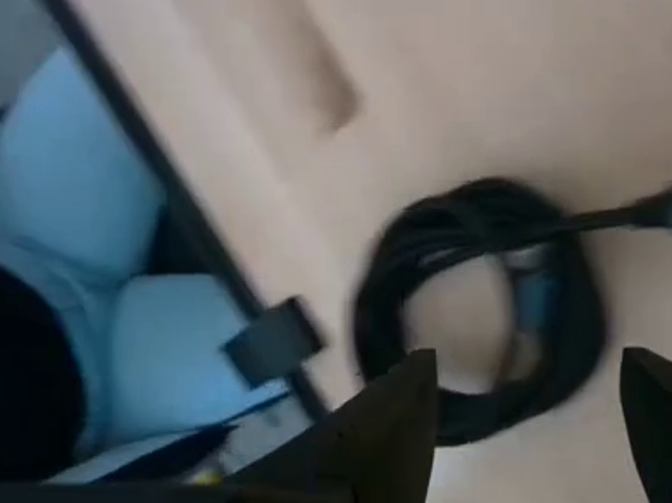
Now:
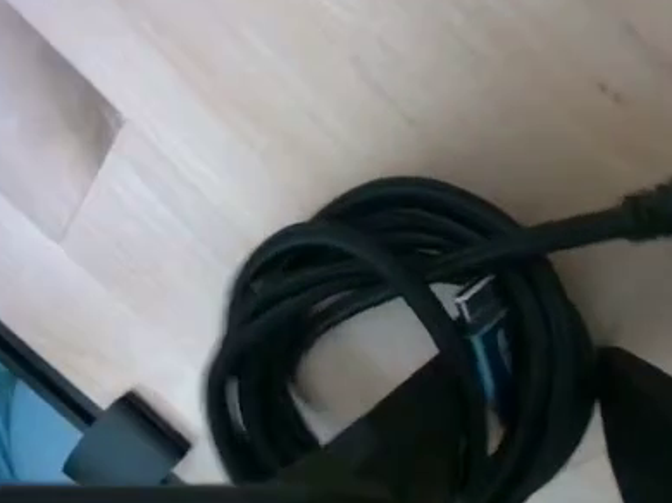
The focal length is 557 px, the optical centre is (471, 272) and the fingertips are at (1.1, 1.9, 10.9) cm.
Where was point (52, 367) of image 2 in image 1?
[240, 269]
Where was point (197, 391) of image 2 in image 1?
[340, 306]
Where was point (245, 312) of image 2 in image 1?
[387, 254]
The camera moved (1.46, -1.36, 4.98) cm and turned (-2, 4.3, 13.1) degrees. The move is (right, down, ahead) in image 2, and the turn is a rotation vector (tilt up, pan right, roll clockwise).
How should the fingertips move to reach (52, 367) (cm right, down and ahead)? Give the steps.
Same point in image 1: (240, 269)
Lens distortion: small
Without the rotation = (240, 269) rotated by (2, -4.3, -13.1) degrees = (193, 308)
Disparity in x = 193 - 52 = 141 px
Pixels from centre = 193 - 471 = -278 px
Depth = (focal length * move right - pixels from centre * move ahead) / disparity = (557 * 1.46 - (-278) * 4.98) / 141 = (813.22 - (-1384.44)) / 141 = 2197.66 / 141 = 15.6 cm
Right of the camera: about -11.9 cm
Down from the camera: about 2.7 cm
Offset = (right, down, depth) - fingertips = (-11.9, 2.7, 15.6) - (1.1, 1.9, 10.9) = (-13.0, 0.8, 4.7) cm
Between the fingers? no
